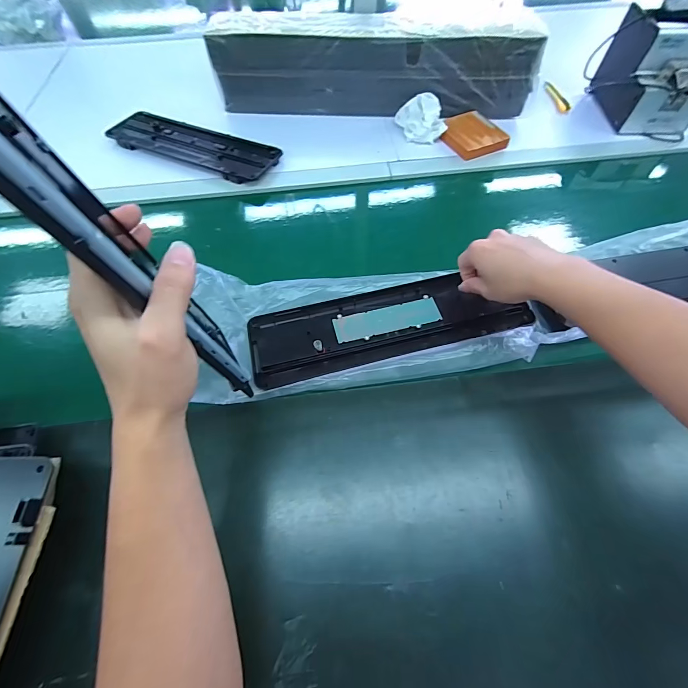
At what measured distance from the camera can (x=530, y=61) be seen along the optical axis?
63.3 centimetres

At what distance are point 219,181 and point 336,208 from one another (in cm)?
21.5

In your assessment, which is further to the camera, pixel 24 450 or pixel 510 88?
pixel 510 88

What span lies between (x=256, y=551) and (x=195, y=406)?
0.157 metres

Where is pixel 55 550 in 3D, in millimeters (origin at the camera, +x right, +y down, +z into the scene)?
(-256, 183, 308)

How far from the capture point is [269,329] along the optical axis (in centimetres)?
46.5

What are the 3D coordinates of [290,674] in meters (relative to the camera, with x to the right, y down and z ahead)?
(-0.045, 0.274, 0.287)

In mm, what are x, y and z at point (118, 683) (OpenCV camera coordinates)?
(-135, 204, 208)

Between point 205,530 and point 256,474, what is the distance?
0.111 metres

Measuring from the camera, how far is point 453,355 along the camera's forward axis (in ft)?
1.341

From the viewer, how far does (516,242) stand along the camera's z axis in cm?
37.7

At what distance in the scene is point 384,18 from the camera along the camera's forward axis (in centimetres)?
65.0

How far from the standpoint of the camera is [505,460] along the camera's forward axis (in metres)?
0.369

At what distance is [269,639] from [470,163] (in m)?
0.761

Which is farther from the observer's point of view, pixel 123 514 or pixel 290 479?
pixel 290 479

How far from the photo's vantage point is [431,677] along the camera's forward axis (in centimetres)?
28.4

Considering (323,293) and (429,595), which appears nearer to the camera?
(429,595)

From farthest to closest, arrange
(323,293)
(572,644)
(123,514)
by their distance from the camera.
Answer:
(323,293) > (572,644) > (123,514)

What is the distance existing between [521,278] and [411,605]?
0.327 metres

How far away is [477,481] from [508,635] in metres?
0.124

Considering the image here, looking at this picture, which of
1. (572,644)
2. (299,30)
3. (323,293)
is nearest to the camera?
(572,644)

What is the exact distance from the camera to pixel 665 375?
266 mm

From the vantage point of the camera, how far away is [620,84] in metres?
0.662
